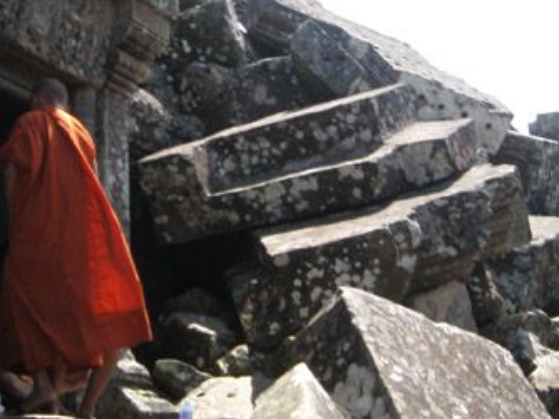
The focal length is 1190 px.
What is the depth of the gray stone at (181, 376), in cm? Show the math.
Edge pixels: (154, 362), (200, 384)
True size ≈ 30.2 cm
Apparent size = √((200 - 154)² + (384 - 362)²) = 51 px
Depth = focal length · true size / apparent size = 1190 · 30.2 / 51 = 704.7 cm
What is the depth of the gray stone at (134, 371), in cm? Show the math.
Edge pixels: (111, 382), (152, 382)
True size ≈ 22.4 cm
Apparent size = 152 - 111 = 41 px
Depth = focal length · true size / apparent size = 1190 · 22.4 / 41 = 650.1 cm
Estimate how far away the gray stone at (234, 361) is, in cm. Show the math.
Edge pixels: (215, 362), (253, 362)
True size ≈ 23.4 cm
Apparent size = 253 - 215 = 38 px
Depth = focal length · true size / apparent size = 1190 · 23.4 / 38 = 732.8 cm
